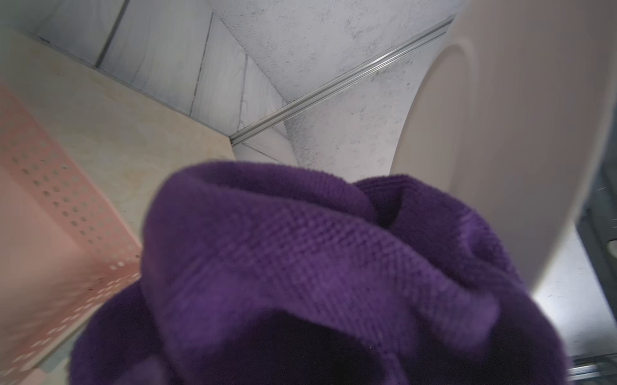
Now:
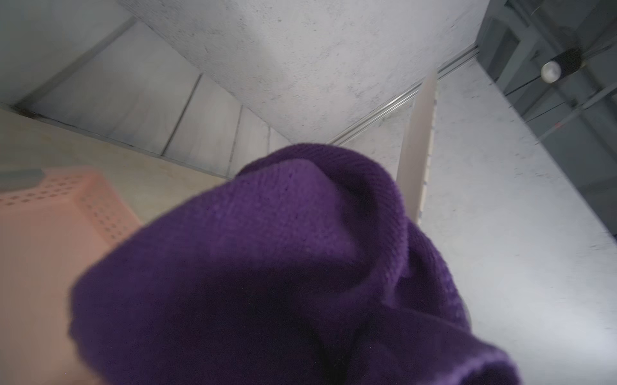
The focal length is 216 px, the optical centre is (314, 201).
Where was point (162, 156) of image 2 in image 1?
[97, 68]
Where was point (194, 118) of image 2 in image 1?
[144, 16]
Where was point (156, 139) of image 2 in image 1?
[84, 36]
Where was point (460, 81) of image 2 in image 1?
hidden
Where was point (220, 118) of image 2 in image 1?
[182, 27]
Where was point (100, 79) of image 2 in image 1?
out of view
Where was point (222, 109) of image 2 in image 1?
[185, 13]
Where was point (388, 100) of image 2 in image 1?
[385, 51]
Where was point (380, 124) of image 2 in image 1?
[372, 78]
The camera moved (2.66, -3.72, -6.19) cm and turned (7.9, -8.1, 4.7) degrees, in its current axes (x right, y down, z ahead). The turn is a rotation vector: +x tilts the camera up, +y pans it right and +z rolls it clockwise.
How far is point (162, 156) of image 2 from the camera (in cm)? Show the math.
Same point in image 1: (97, 68)
Lens distortion: small, but non-square pixels can throw off triangulation
Depth by eye ≈ 56.8 cm
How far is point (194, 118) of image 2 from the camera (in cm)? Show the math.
Same point in image 1: (144, 16)
Lens distortion: small, but non-square pixels can throw off triangulation
Depth by eye ≈ 52.6 cm
